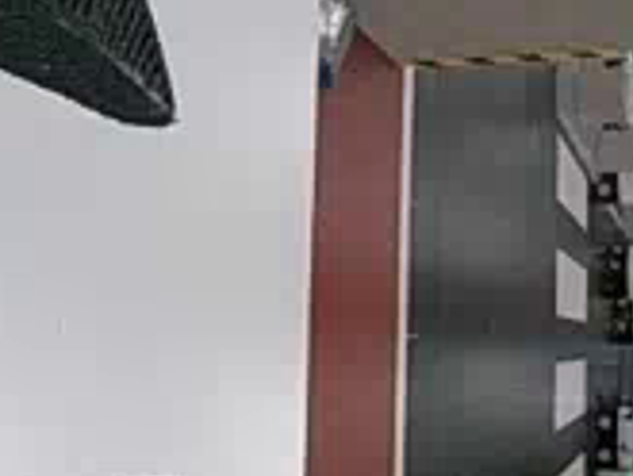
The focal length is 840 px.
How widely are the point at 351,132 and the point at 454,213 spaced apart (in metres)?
1.245

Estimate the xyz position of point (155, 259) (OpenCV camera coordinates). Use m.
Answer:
(-0.074, 0.011, 0.423)

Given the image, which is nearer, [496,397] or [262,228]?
[262,228]

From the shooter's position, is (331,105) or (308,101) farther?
(331,105)

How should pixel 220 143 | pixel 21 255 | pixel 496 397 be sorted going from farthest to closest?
1. pixel 496 397
2. pixel 220 143
3. pixel 21 255

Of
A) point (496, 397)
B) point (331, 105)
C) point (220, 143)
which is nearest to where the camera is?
point (220, 143)

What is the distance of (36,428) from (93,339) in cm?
4.5

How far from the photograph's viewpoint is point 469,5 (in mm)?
2493

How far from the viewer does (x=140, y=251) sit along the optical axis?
41.1cm

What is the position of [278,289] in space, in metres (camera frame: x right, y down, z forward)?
(-0.021, 0.032, 0.525)

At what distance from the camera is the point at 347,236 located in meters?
2.931

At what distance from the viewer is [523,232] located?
5.459 meters

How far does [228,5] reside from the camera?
1.566 ft

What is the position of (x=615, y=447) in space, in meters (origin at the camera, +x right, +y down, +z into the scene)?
(3.388, 2.383, 8.938)

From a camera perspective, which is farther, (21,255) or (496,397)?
(496,397)

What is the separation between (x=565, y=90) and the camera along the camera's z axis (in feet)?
22.426

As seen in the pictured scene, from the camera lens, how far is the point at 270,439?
1.689 ft

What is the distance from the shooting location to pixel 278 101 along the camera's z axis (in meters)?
0.527

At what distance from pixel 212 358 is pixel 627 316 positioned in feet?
34.639

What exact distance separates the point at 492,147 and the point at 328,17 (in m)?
2.719

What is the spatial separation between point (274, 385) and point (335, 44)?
1.846 m

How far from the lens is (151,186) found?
0.419 m

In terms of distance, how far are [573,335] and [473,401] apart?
11.478ft
